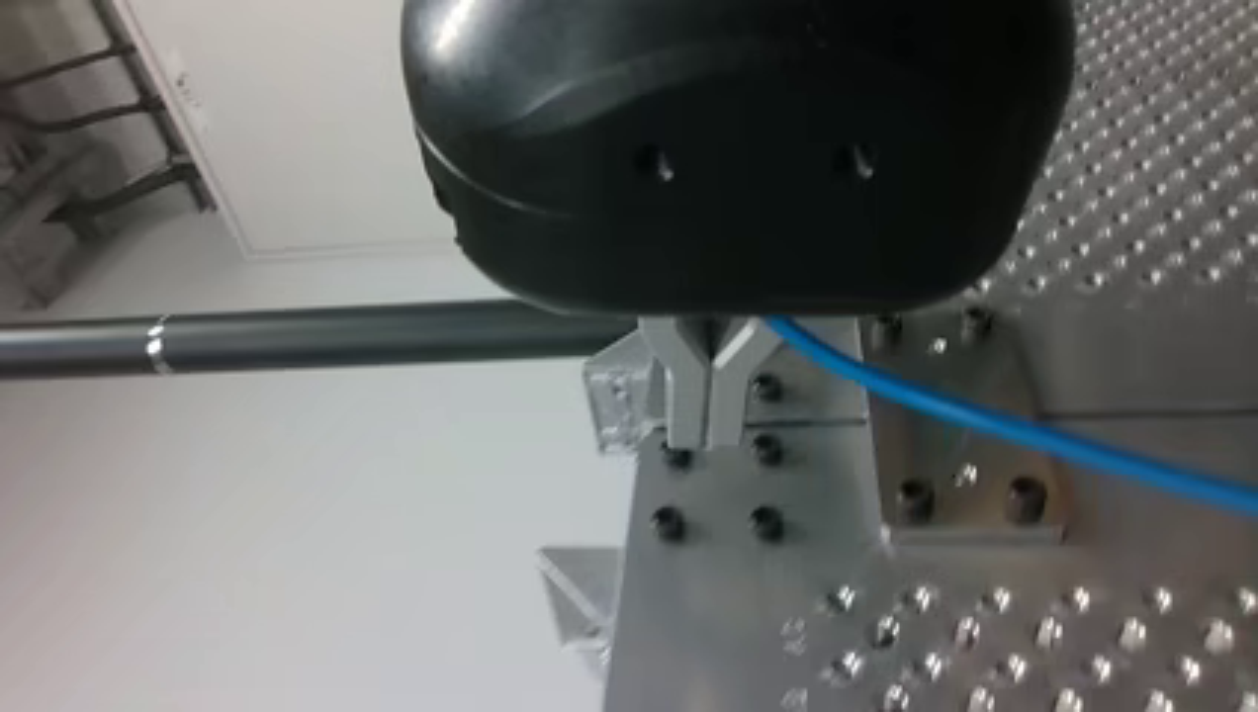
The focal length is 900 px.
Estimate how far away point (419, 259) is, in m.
1.689
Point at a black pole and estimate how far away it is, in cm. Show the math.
Pixel: (342, 336)
Edges: (315, 309), (318, 365)
Size in the image = √((318 - 315)² + (365 - 309)²) = 56 px
Physical size ≈ 2.8 cm
Depth = focal length · physical size / size in the image = 900 · 2.8 / 56 = 45.0 cm
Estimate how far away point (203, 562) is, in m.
1.206
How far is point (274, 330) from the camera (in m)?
0.443
